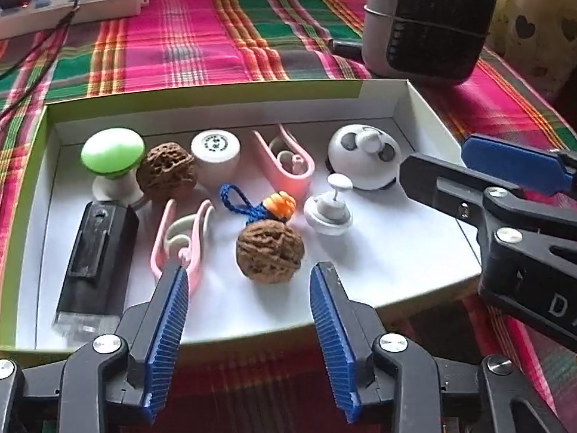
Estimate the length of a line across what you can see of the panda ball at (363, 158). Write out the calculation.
Actual span ≈ 3.8 cm
Edges: (357, 189), (370, 126)
Span in pixels = √((370 - 357)² + (189 - 126)²) = 64 px
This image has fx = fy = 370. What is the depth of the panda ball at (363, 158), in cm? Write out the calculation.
Depth = focal length · actual span / span in pixels = 370 · 3.8 / 64 = 22.0 cm
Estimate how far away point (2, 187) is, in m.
0.193
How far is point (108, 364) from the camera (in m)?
0.070
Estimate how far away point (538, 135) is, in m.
0.278
